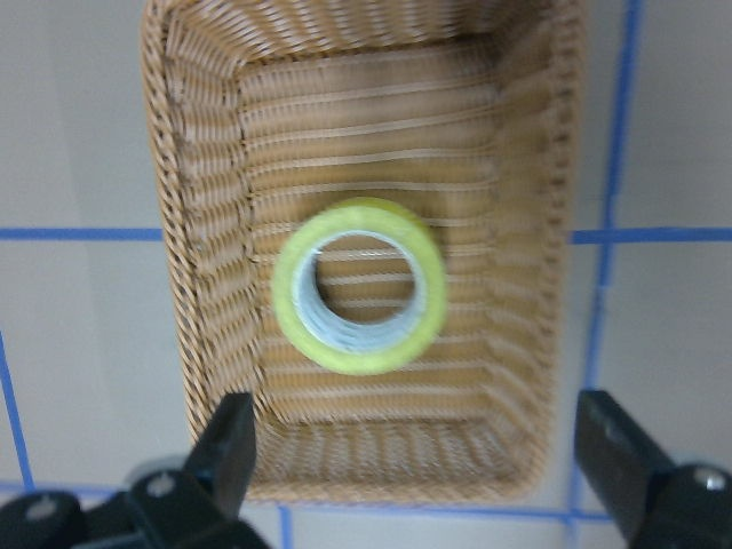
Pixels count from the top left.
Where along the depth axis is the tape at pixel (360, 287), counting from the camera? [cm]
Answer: 39.5 cm.
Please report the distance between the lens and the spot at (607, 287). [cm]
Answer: 38.8 cm.
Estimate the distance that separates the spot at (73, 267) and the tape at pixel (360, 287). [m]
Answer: 0.232 m.
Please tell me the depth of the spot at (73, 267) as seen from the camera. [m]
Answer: 0.425 m.
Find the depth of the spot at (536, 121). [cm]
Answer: 31.6 cm.
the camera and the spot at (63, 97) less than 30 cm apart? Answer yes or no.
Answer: No.
